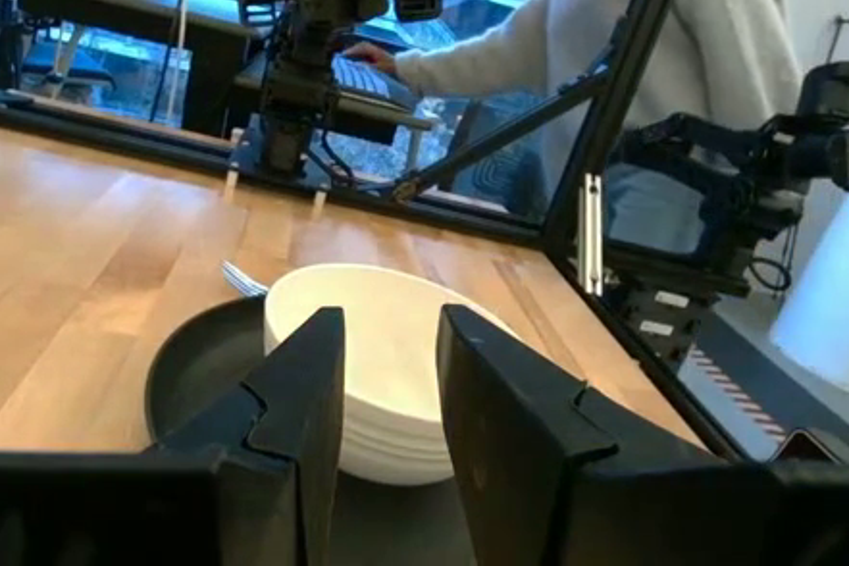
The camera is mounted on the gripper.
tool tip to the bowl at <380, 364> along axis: 22.0 centimeters
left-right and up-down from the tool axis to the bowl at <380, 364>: 1.5 centimeters to the right, 14.7 centimeters down
